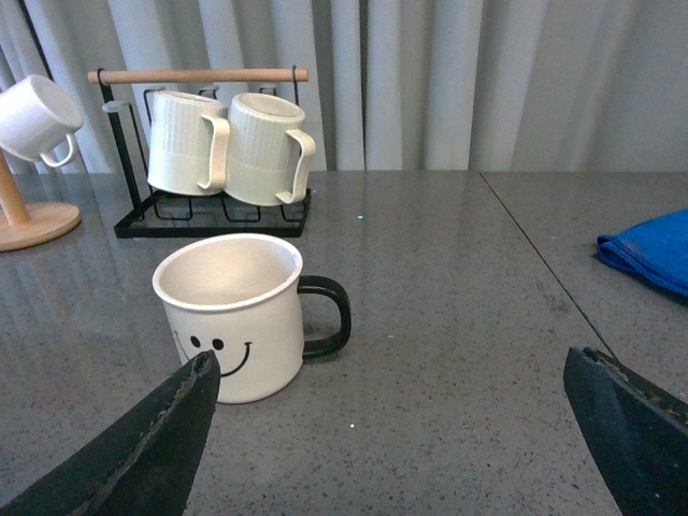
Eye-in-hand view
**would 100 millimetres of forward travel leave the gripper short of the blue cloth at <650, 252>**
Yes.

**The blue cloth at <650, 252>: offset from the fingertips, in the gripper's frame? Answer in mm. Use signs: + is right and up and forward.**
[+282, -123, +279]

